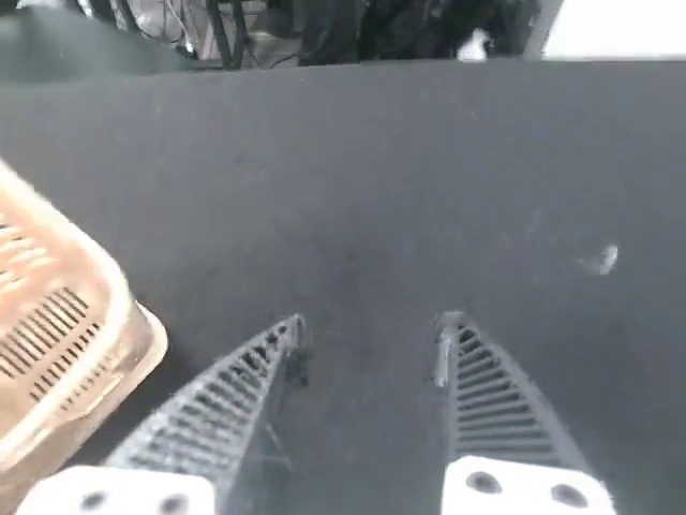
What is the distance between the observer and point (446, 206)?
0.30 meters

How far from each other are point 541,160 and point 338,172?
128 mm

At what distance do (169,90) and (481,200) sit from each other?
23.0 centimetres

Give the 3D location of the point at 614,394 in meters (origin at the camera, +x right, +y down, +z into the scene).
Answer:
(0.142, 0.074, 0.249)

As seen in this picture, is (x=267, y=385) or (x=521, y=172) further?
(x=521, y=172)

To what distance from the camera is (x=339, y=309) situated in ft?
0.90

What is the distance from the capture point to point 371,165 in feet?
1.02

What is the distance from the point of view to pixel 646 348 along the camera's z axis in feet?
0.84

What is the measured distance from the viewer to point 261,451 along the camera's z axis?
0.10m

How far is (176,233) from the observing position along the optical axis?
301 mm

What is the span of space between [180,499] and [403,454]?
18.8cm

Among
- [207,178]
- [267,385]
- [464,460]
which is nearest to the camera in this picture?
[464,460]

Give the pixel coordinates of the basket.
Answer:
(54, 323)

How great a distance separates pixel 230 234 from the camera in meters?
0.30

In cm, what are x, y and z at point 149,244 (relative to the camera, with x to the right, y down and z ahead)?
(-11.5, -0.3, 30.0)

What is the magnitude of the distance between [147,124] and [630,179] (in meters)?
0.32

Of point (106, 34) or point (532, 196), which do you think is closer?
point (532, 196)

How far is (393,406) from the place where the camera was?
0.25m
